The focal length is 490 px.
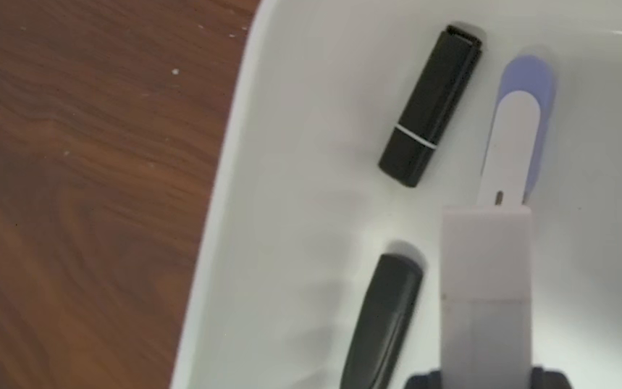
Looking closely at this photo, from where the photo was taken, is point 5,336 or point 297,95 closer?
point 297,95

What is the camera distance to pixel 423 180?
188 mm

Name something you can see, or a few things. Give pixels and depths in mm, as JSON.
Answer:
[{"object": "rounded black stick", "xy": [379, 328], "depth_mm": 190}, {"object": "white-and-blue stick", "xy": [518, 125], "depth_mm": 160}, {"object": "white drive", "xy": [484, 277], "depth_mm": 82}, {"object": "capped black stick", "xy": [429, 107], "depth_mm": 177}]

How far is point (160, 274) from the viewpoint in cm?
27.4

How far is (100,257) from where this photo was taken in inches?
11.87

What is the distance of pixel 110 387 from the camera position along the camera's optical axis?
288 mm

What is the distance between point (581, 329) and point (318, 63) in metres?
0.119

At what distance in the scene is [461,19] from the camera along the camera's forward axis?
0.165 m

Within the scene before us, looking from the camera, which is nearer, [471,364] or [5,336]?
[471,364]

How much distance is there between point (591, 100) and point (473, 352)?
0.109 m

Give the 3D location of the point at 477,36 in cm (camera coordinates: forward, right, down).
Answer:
(17.0, 6.2, -5.5)

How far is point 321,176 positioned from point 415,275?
49 mm

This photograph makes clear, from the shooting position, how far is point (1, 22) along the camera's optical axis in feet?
1.257

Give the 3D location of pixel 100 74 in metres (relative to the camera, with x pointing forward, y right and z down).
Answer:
(0.317, -0.111, -0.065)

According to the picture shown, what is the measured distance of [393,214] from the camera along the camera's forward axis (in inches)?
7.72

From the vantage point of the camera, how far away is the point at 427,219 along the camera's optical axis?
186 mm

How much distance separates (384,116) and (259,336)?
0.085 meters

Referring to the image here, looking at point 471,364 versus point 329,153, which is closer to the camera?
point 471,364
